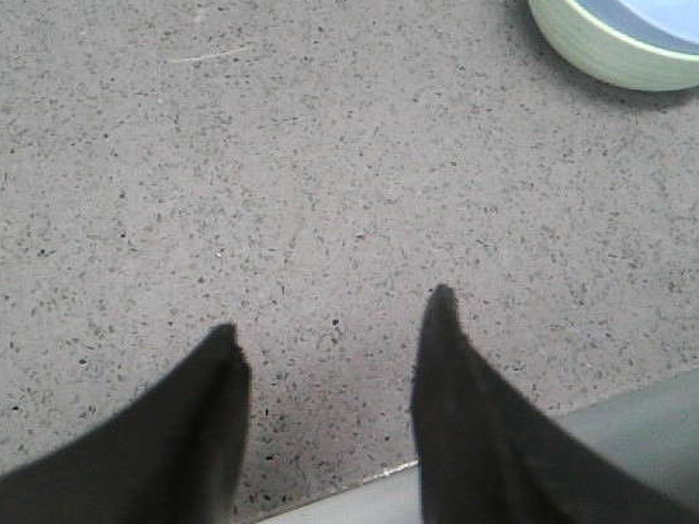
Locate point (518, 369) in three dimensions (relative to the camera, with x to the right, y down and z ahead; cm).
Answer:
(7.1, 4.5, 26.8)

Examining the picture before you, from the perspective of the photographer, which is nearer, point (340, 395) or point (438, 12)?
point (340, 395)

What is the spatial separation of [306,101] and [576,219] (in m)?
0.14

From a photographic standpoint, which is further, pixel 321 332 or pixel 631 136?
pixel 631 136

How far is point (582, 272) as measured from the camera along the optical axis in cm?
28.7

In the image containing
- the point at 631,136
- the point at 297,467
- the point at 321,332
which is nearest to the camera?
the point at 297,467

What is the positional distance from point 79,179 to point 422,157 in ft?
0.52

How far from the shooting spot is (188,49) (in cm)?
31.1

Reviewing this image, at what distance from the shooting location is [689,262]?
0.966 ft

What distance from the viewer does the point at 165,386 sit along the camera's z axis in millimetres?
87

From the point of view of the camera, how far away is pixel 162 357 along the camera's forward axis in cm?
25.6

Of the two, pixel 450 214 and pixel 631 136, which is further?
pixel 631 136

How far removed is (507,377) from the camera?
0.873ft

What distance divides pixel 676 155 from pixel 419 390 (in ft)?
0.86

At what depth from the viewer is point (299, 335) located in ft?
0.87

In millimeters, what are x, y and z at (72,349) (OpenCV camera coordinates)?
(-110, 35, 253)

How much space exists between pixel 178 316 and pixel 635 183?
0.22 metres

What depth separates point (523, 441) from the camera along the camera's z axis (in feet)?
0.26

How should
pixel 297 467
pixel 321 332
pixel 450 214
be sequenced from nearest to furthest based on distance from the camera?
pixel 297 467 < pixel 321 332 < pixel 450 214

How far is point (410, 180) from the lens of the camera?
297 millimetres

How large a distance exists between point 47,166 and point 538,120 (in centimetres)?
23.5

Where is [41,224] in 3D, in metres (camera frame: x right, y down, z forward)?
(-0.132, -0.016, 0.271)

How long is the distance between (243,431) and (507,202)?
0.22 meters
